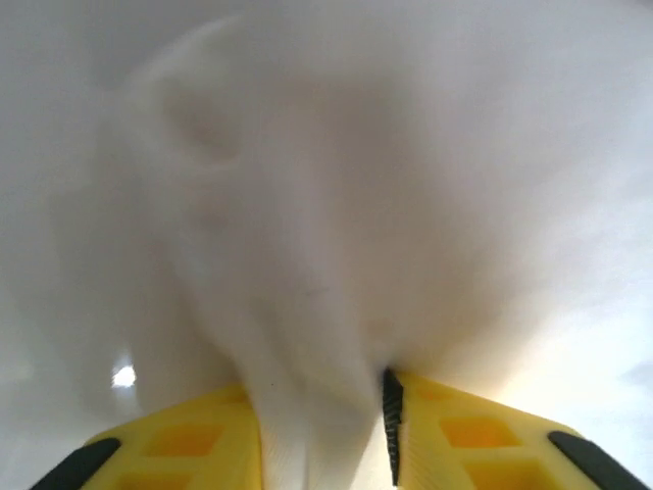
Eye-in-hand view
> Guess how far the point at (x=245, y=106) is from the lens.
6.6 centimetres.
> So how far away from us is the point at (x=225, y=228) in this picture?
7.0 centimetres.
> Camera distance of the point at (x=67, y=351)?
7.4 centimetres.
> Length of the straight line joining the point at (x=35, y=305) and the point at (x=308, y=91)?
6.0 centimetres.
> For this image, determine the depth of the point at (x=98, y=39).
5.7 centimetres.
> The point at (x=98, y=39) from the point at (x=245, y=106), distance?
2.2 centimetres.
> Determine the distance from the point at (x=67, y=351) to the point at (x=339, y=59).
7.2 centimetres.
